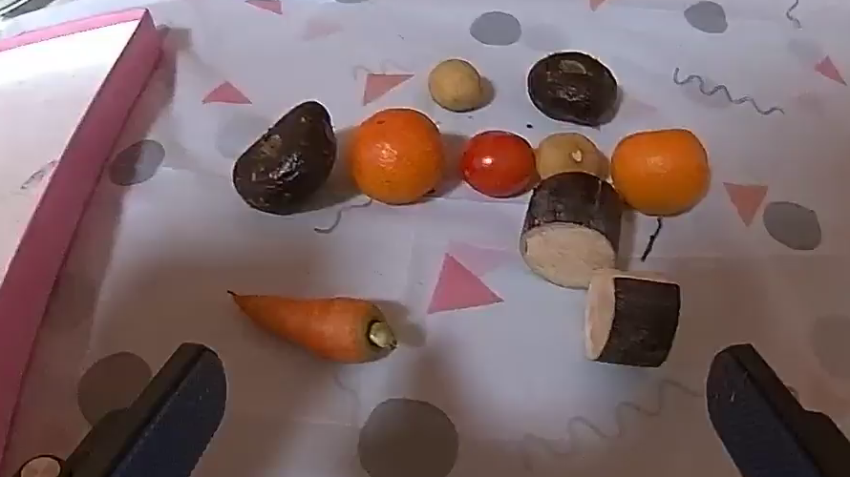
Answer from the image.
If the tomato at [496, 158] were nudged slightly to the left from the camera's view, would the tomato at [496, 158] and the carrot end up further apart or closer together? closer together
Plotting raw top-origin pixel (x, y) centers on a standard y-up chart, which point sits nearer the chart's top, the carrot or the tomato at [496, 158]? the carrot
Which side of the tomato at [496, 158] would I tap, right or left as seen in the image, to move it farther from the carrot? left
